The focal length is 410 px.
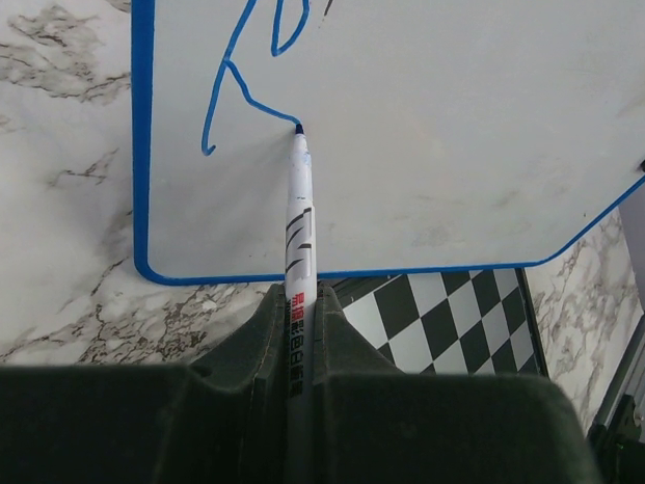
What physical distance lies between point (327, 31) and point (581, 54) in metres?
0.11

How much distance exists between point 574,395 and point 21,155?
1.928 ft

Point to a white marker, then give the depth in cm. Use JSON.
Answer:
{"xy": [300, 230], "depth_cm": 13.6}

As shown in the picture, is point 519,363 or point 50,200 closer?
point 50,200

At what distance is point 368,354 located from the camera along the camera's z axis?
0.08 m

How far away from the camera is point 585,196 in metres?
0.25

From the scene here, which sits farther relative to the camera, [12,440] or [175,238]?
[175,238]

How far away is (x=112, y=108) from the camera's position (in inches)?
7.68

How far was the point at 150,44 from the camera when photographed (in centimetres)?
11.2

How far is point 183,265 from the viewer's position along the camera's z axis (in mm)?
189

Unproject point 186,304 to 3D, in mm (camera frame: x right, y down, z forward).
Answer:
(-71, 33, 211)

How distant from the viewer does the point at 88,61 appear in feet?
0.62

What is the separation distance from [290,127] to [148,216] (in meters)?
0.07

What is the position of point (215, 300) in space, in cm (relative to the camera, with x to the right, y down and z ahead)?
(-5.8, 3.2, 22.1)

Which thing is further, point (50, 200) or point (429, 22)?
point (50, 200)

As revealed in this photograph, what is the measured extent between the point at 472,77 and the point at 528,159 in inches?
2.81

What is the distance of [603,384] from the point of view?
1.813ft

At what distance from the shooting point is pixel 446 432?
31 millimetres
